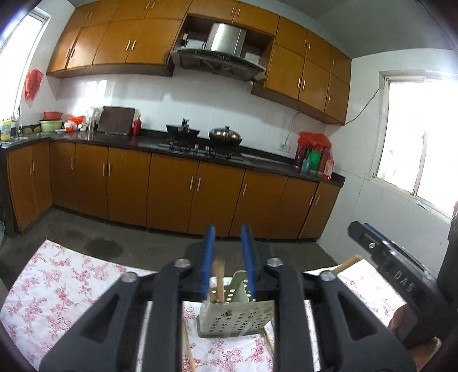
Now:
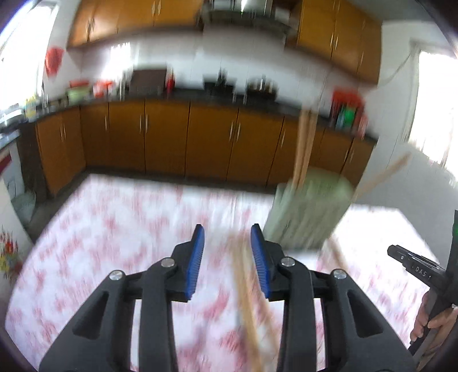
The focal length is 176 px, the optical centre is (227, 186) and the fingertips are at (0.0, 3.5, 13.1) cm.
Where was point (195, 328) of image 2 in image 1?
out of view
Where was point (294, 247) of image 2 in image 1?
[229, 335]
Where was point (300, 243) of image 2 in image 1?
[235, 332]
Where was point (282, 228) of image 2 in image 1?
[210, 326]
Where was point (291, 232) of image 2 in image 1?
[220, 327]
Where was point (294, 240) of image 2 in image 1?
[227, 330]
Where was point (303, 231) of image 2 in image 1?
[234, 326]
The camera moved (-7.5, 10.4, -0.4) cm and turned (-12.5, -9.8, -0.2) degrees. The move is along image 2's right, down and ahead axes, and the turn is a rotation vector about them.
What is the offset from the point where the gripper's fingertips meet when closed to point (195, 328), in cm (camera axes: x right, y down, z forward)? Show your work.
Match in image 1: out of view, so can't triangulate
Depth by eye ~ 17.2 cm
Right of the camera ~ -4.3 cm
Down from the camera ~ 18.6 cm
From the fingertips = (right, down, depth) - fingertips = (-4.3, 18.6, 17.2) - (0.0, 3.5, 13.1) = (-4.3, 15.1, 4.1) cm
Between the fingers? no
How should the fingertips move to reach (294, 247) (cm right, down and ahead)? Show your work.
Match in image 1: (229, 335)
Lens distortion: too large to triangulate
Depth by eye ~ 29.6 cm
Right of the camera ~ 12.4 cm
Down from the camera ~ 11.3 cm
From the fingertips = (right, down, depth) - fingertips = (12.4, 11.3, 29.6) - (0.0, 3.5, 13.1) = (12.4, 7.8, 16.5) cm
Between the fingers? no
